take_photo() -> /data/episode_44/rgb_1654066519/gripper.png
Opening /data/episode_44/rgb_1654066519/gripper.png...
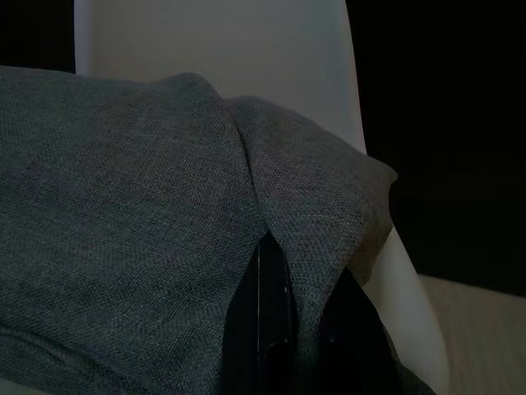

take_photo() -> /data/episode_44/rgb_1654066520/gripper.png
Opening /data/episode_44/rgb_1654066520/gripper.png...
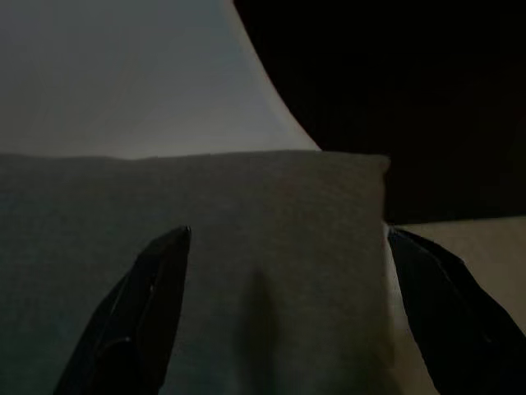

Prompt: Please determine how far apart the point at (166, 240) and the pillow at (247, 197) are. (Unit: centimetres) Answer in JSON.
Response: {"result_cm": 13.2}

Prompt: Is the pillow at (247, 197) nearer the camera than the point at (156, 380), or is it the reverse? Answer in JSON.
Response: {"result": "point at (156, 380)"}

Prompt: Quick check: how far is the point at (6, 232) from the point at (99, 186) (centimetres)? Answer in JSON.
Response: {"result_cm": 6.2}

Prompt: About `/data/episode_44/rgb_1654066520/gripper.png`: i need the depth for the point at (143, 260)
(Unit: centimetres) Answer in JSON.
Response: {"result_cm": 8.5}

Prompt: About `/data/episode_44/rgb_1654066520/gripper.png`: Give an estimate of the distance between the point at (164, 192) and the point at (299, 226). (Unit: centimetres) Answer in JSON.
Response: {"result_cm": 9.5}

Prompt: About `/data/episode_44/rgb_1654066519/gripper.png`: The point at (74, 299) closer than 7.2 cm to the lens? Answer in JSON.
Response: {"result": false}

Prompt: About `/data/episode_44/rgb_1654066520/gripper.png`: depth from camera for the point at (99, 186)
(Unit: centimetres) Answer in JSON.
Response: {"result_cm": 24.0}

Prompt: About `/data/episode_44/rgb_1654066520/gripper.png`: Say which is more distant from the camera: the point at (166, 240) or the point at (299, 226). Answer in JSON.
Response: {"result": "point at (299, 226)"}

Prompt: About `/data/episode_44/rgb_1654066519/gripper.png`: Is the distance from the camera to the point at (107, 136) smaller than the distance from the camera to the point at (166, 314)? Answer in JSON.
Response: {"result": false}

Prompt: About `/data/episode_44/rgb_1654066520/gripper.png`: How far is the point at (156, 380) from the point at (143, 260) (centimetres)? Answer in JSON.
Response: {"result_cm": 3.0}

